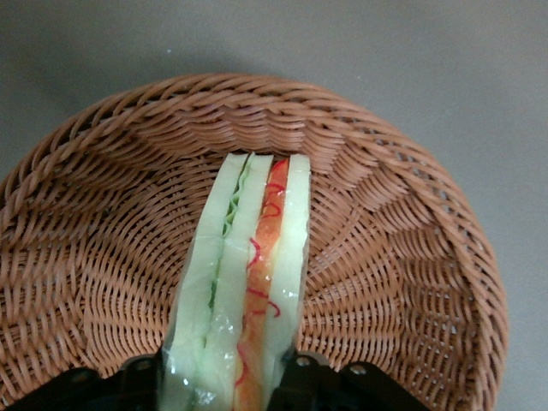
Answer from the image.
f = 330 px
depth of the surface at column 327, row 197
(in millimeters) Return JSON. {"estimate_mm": 202}
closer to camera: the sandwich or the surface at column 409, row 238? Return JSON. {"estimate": "sandwich"}
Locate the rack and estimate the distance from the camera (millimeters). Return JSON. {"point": null, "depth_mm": null}
